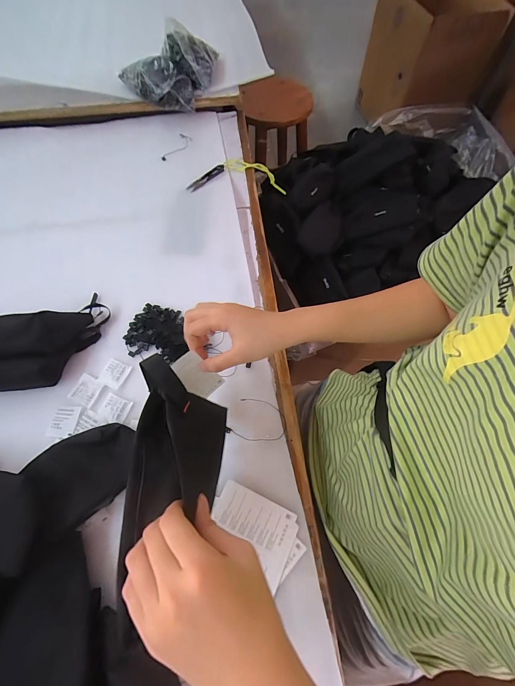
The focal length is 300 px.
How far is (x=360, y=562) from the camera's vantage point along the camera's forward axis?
1.139 feet

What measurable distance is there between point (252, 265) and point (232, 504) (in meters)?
0.373

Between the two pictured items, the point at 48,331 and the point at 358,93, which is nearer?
the point at 48,331

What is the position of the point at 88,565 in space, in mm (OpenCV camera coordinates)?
(-189, 249, 340)

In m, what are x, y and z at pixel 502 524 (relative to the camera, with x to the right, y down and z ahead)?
(0.167, 0.124, 0.208)

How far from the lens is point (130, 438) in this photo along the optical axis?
0.377m

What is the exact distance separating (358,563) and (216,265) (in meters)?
0.472

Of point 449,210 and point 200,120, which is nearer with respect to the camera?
point 200,120

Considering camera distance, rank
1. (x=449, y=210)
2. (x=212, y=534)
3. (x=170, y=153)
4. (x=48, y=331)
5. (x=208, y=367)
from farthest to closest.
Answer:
1. (x=449, y=210)
2. (x=170, y=153)
3. (x=48, y=331)
4. (x=208, y=367)
5. (x=212, y=534)

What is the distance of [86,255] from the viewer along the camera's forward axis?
0.546m

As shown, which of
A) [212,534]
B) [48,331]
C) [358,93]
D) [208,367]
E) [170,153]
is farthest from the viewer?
[358,93]

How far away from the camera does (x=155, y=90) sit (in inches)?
24.94

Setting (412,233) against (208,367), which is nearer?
(208,367)

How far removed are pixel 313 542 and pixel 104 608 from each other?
0.230 m

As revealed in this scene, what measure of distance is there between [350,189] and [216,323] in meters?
0.680

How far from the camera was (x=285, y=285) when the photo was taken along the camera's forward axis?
0.722 metres

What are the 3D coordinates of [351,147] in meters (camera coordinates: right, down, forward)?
(0.260, -0.541, 0.843)

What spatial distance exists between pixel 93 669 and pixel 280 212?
31.60 inches

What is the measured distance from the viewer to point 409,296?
0.363 meters

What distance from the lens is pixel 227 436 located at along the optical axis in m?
0.399

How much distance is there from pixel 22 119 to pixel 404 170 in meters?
0.931

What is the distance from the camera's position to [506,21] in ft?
4.815

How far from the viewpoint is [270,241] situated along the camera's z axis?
75.4cm
